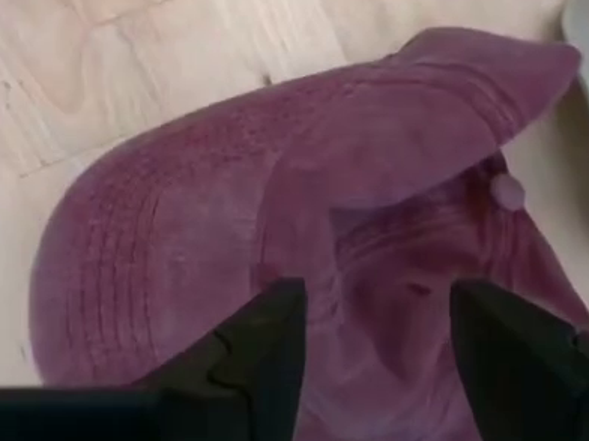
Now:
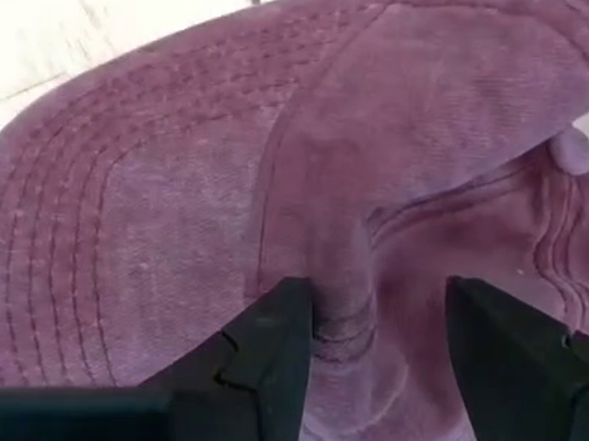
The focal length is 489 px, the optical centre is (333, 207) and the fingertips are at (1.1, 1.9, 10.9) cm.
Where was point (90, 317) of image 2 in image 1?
[140, 296]
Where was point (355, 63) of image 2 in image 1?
[333, 122]
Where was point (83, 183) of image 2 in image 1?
[142, 201]
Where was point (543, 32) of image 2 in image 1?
[452, 99]
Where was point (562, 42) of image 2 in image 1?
[466, 106]
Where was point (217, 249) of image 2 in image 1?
[232, 248]
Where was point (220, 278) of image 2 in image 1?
[233, 270]
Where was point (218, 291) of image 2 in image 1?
[232, 280]
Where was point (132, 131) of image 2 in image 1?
[178, 167]
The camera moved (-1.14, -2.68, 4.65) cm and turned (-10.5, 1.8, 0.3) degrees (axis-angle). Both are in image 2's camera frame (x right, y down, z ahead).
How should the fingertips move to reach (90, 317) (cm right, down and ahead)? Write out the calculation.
Match in image 1: (140, 296)
Lens distortion: small
Without the rotation = (140, 296) rotated by (10.5, -1.8, -0.3) degrees = (126, 207)
Parallax in y = 207 − 317 = -110 px
Pixels from centre = 207 − 207 = 0 px
Depth = (focal length × move down − pixels from centre × move ahead) / parallax = (489 × (-2.68) − 0 × 4.65) / (-110) = (-1310.52 − 0) / (-110) = -1310.52 / (-110) = 11.9 cm
Right of the camera = (x − centre x) × depth / focal length = (90 − 333) × 11.9 / 489 = -5.9 cm
Down from the camera = (y − centre y) × depth / focal length = (317 − 207) × 11.9 / 489 = 2.7 cm
Offset = (right, down, depth) − fingertips = (-5.9, 2.7, 11.9) − (1.1, 1.9, 10.9) = (-7.0, 0.8, 1.0) cm
Between the fingers? no
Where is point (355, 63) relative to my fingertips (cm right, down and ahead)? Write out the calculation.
Match in image 1: (333, 122)
Lens distortion: small
Without the rotation = (333, 122) rotated by (10.5, -1.8, -0.3) degrees = (316, 25)
Parallax in x = 316 − 355 = -39 px
Pixels from centre = 316 − 333 = -17 px
Depth = (focal length × move right − pixels from centre × move ahead) / parallax = (489 × (-1.14) − (-17) × 4.65) / (-39) = (-557.46 − (-79.05)) / (-39) = -478.41 / (-39) = 12.3 cm
Right of the camera = (x − centre x) × depth / focal length = (355 − 333) × 12.3 / 489 = 0.6 cm
Down from the camera = (y − centre y) × depth / focal length = (63 − 207) × 12.3 / 489 = -3.6 cm
Offset = (right, down, depth) − fingertips = (0.6, -3.6, 12.3) − (1.1, 1.9, 10.9) = (-0.5, -5.5, 1.4) cm
Between the fingers? no
